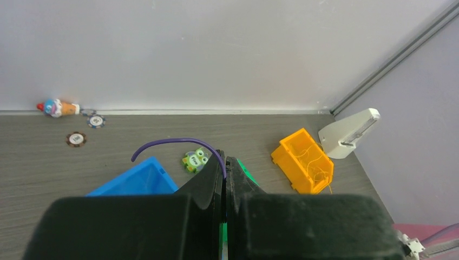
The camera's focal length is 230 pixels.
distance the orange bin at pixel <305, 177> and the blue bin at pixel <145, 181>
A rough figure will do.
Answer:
Roughly 0.40 m in a straight line.
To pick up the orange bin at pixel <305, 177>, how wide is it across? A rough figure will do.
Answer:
Looks like 0.18 m.
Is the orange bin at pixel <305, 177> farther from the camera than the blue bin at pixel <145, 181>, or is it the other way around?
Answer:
The orange bin is farther.
